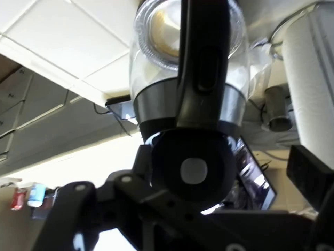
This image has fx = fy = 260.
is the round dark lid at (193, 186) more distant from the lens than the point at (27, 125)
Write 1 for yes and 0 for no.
0
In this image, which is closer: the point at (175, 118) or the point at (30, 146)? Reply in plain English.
The point at (175, 118), it seems.
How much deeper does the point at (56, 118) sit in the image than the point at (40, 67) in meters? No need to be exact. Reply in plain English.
Something like 0.7m.
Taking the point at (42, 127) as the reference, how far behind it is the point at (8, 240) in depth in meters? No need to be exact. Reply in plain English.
by 0.7m
